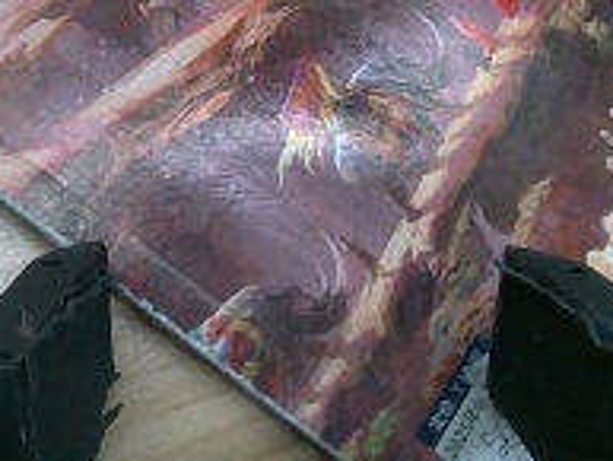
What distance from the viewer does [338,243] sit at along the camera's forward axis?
0.100m

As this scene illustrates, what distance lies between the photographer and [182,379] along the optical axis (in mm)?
105

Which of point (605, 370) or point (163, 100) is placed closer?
point (605, 370)

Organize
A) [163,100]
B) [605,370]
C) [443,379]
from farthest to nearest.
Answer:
[163,100], [443,379], [605,370]

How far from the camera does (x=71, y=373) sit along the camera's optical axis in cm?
7.5

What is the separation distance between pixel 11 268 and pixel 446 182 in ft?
0.227

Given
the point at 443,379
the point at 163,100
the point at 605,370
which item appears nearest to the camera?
the point at 605,370

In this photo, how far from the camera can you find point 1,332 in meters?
0.068

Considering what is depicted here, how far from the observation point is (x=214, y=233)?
11.3 centimetres

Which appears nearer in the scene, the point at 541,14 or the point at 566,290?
the point at 566,290

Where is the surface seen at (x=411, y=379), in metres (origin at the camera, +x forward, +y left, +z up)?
(0.095, -0.014, -0.020)

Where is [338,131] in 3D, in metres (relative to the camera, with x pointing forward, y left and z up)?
(0.108, -0.005, 0.015)

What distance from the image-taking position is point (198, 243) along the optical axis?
0.368 ft

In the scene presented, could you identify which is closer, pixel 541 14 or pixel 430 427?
pixel 430 427

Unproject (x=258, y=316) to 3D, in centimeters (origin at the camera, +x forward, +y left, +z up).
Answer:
(11.0, 0.8, -1.4)

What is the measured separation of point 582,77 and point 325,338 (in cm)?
6.4

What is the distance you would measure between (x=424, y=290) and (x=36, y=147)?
0.220 feet

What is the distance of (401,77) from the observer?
116mm

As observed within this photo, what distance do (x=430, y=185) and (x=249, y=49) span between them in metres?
0.040

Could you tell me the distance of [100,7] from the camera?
0.408 feet

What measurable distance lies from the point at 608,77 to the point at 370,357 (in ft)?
0.222

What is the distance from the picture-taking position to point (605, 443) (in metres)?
0.076
